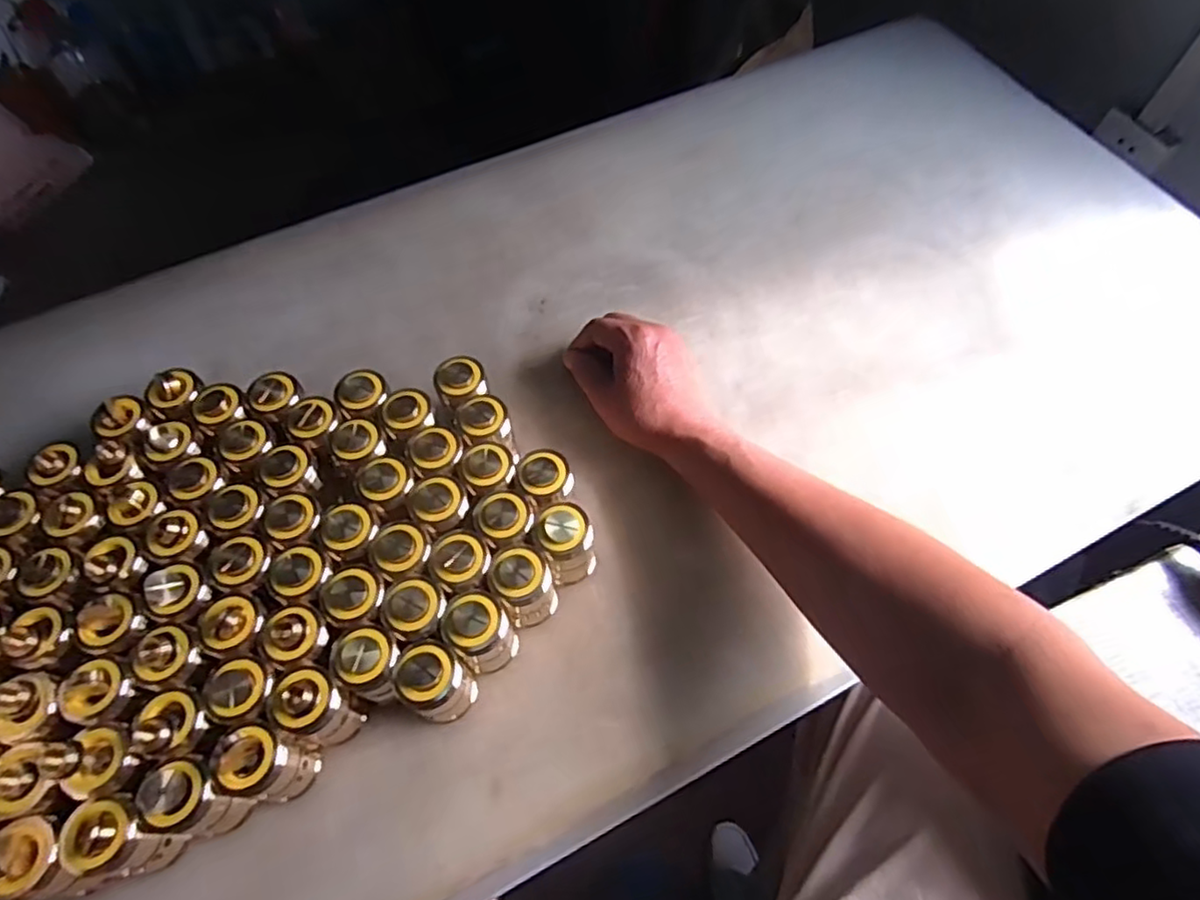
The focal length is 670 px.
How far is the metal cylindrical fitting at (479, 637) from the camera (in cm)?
43.2
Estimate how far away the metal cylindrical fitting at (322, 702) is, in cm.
40.8
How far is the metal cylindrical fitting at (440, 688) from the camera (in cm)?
41.5
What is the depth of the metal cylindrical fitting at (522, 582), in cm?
44.5
